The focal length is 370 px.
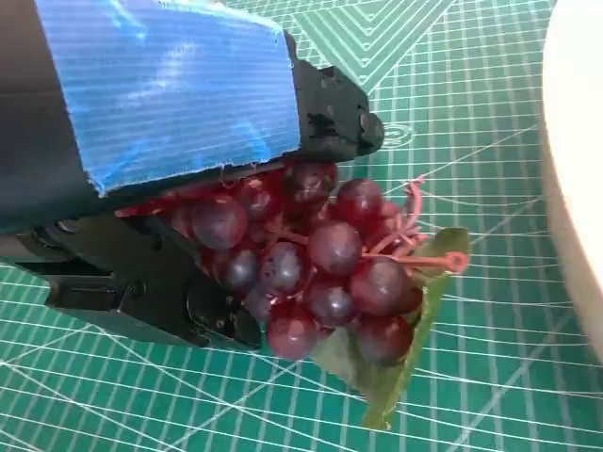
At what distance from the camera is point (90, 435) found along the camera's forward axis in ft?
0.463

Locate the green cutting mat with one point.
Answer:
[490, 113]

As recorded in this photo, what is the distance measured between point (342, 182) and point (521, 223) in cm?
7.9

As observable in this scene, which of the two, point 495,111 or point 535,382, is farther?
point 495,111

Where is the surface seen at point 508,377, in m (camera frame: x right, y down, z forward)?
(0.068, 0.048, 0.119)

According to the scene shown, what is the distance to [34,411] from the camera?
15.3 cm

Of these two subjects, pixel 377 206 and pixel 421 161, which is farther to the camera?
pixel 421 161

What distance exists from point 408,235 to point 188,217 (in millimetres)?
74

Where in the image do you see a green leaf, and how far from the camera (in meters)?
[384, 384], 0.113 meters

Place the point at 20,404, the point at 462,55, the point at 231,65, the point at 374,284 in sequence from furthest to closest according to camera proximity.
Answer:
1. the point at 462,55
2. the point at 20,404
3. the point at 374,284
4. the point at 231,65

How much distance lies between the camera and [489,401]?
116mm

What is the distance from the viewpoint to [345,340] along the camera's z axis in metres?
0.128

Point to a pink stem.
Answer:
(435, 261)

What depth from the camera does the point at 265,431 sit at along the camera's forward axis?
127 mm

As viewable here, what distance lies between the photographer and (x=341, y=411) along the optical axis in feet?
0.410

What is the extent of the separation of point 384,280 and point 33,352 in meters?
0.167

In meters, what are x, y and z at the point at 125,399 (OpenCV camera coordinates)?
(-0.070, 0.069, 0.146)

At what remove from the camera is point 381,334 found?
0.350 feet

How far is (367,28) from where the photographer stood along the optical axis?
10.06 inches

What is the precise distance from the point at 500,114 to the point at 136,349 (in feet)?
0.669
